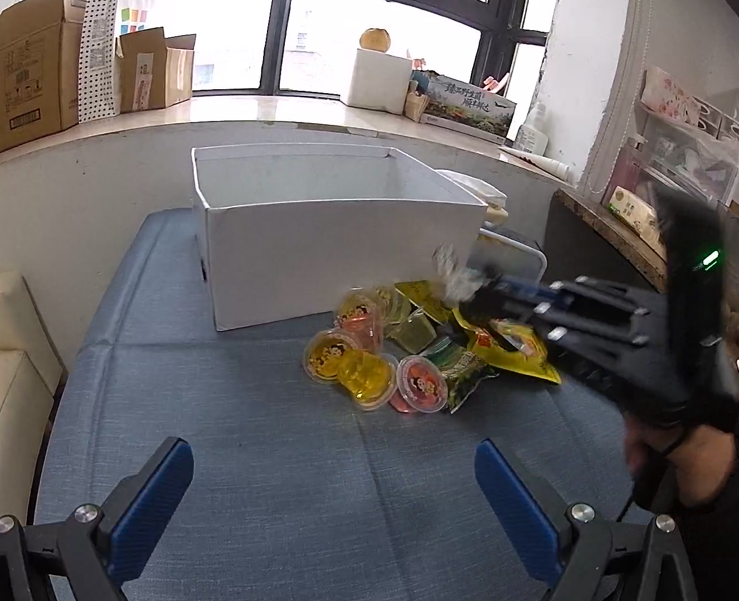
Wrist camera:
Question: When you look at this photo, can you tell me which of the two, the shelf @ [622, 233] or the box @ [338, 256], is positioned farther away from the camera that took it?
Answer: the shelf

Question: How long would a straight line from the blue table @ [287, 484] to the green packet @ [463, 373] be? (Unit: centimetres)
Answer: about 17.0 cm

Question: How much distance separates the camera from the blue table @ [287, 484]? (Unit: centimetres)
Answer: about 19.5 cm

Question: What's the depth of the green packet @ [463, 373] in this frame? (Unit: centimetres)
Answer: about 28.2 cm

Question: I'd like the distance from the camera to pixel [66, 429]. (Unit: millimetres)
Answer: about 169 mm

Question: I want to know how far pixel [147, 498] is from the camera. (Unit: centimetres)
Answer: about 6.4 cm

